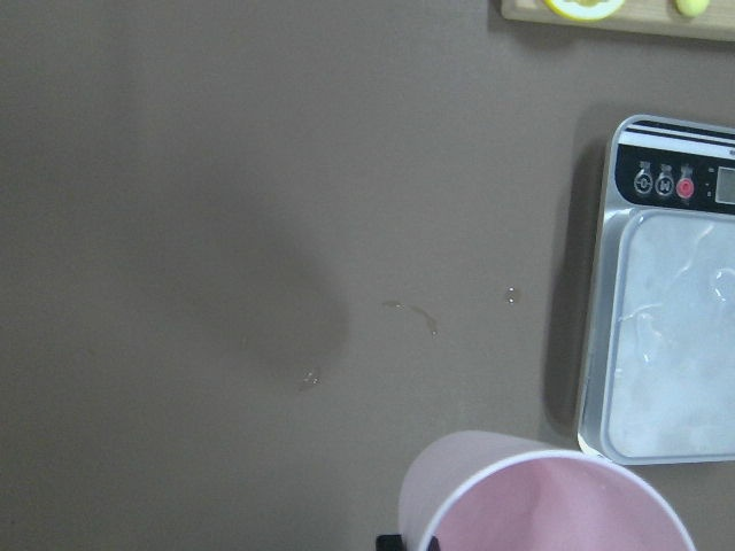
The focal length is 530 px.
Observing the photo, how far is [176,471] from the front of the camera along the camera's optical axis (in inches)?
10.98

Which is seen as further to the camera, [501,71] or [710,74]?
[710,74]

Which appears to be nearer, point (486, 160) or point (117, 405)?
point (117, 405)

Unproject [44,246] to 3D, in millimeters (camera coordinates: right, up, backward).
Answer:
(-154, 16, -254)

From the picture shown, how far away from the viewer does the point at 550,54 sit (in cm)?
30.7

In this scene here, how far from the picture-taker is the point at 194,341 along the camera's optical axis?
0.901 ft

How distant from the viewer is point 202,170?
26.8 centimetres

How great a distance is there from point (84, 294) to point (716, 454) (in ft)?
1.190

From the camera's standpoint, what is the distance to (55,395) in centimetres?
26.2

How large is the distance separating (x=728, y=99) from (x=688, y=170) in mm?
73

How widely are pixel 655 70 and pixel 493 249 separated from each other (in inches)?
5.93

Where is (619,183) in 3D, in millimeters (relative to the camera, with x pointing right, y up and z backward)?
(141, 54, -300)

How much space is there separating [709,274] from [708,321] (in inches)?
1.06

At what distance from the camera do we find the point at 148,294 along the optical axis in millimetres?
267

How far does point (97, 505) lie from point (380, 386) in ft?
0.519

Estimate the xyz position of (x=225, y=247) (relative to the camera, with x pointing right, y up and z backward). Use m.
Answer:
(-0.073, 0.016, -0.274)

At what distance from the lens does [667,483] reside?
35.5 cm

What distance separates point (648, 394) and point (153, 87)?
0.308 meters

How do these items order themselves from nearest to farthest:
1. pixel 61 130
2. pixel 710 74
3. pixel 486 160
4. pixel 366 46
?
1. pixel 61 130
2. pixel 366 46
3. pixel 486 160
4. pixel 710 74

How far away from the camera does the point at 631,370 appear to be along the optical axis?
11.65 inches

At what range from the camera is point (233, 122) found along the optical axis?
269 millimetres

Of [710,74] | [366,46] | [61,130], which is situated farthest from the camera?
[710,74]

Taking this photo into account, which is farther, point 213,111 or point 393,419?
point 393,419
